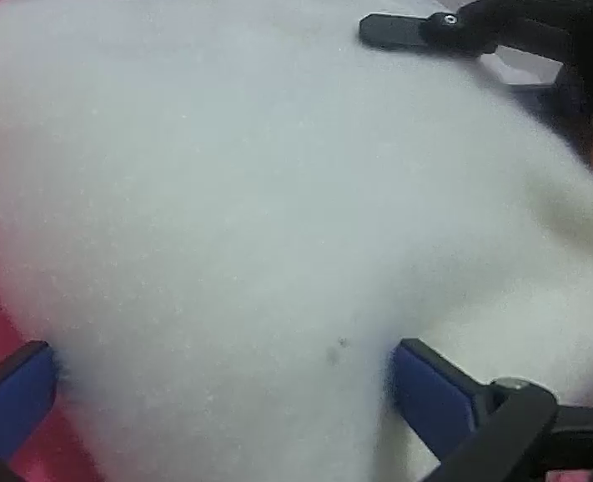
| front-most of point (565, 320), point (524, 404) | Point (524, 404) |
| point (459, 299) to point (488, 89) straight line | 12.4 cm |
| estimated depth of point (459, 299) | 17.7 cm |
| point (233, 289) depth | 15.3 cm |
